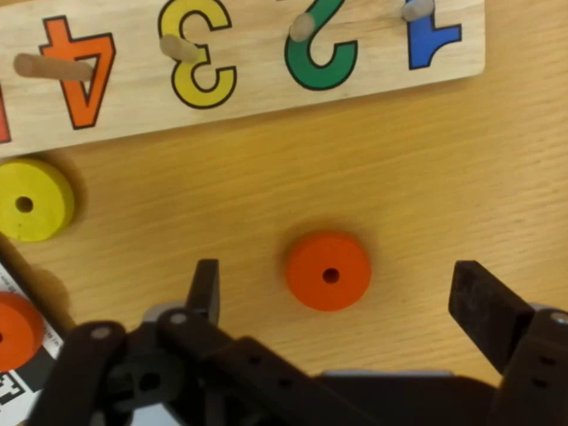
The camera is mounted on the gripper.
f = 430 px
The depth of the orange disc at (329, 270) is 19.5 cm.
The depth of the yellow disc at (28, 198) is 18.1 cm.
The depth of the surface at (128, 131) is 16.8 cm.
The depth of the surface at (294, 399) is 7.9 cm.
